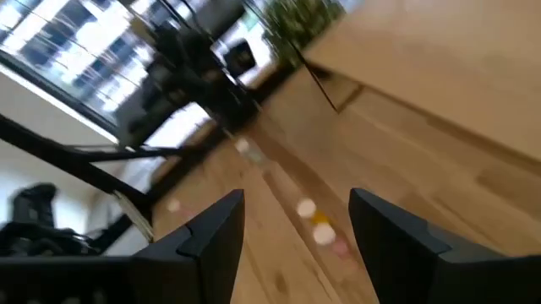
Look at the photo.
> Camera-to-point x=218, y=68 range? (in centimeters)
54.5
> From the camera's point of view, which is nearer: point x=269, y=285 or point x=413, y=104?
point x=413, y=104
> Let me know the depth of point x=437, y=214. (in centimeters)
34.3
> Checking: how far is point x=220, y=60 from my camera right now? (in centimeters)
53.4
> How distant is point x=437, y=214 from point x=220, y=60? (in centimeters)
44.7
> Let me know the depth of point x=455, y=133. (in centimeters)
39.0
> distance camera point x=295, y=139
(in centimeters)
57.8
